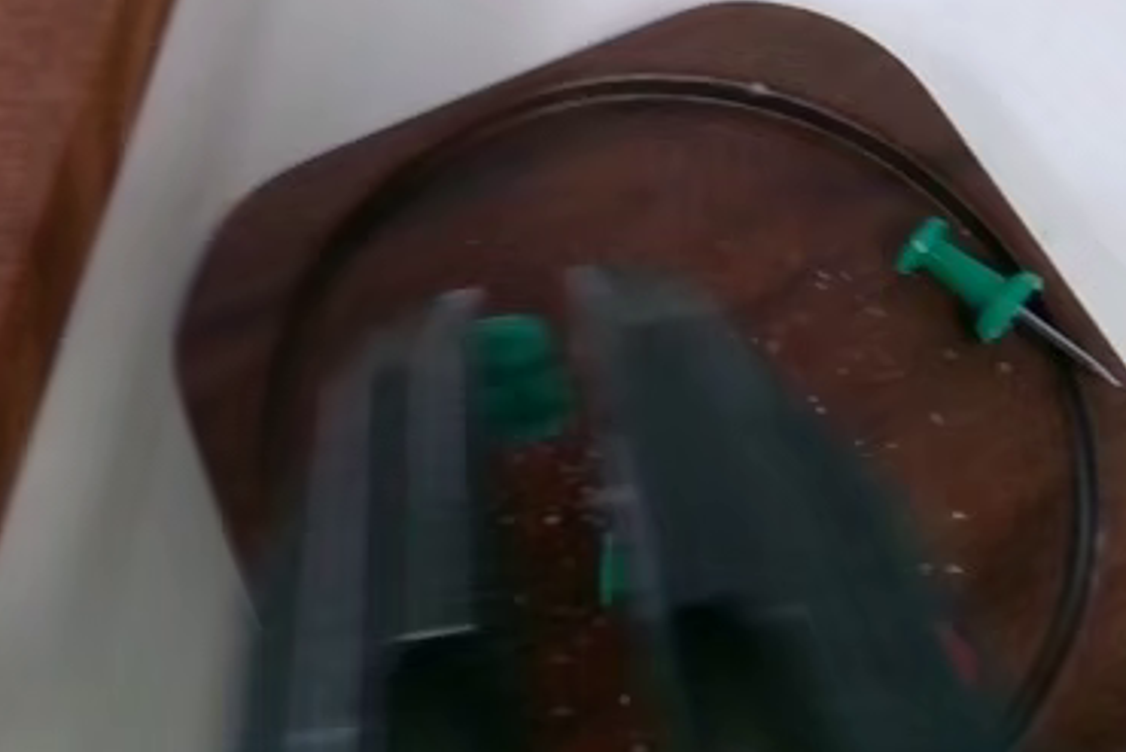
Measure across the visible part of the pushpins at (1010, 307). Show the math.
Actual size ≈ 2.2 cm
Endpoints: (905, 248), (1091, 353)
Apparent size = √((1091 - 905)² + (353 - 248)²) = 214 px
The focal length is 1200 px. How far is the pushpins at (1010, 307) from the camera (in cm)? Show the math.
Distance from the camera = focal length · actual size / apparent size = 1200 · 2.2 / 214 = 12.3 cm
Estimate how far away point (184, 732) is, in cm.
11.8
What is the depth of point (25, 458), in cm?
13.0
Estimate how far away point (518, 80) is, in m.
0.144
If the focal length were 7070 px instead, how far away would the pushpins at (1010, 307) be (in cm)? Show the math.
Distance from the camera = focal length · actual size / apparent size = 7070 · 2.2 / 214 = 72.7 cm
